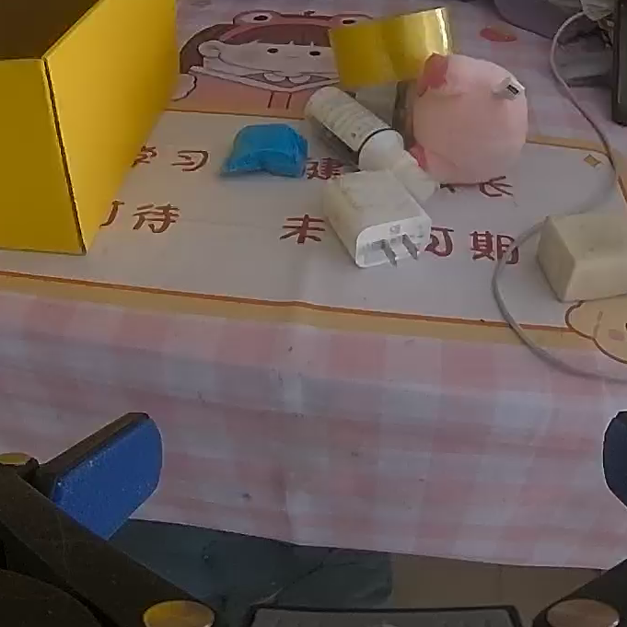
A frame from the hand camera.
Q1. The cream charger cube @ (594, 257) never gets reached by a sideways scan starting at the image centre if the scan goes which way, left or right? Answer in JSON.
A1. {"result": "left"}

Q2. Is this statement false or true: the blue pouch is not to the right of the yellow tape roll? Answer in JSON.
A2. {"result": "true"}

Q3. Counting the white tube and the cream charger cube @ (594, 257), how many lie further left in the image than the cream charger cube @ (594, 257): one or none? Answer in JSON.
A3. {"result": "one"}

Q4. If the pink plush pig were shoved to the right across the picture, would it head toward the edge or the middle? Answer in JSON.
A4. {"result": "the edge"}

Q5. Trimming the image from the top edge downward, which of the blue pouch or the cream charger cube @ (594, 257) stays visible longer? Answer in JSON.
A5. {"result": "the cream charger cube"}

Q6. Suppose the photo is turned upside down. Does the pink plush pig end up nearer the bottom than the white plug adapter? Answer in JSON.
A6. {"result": "yes"}

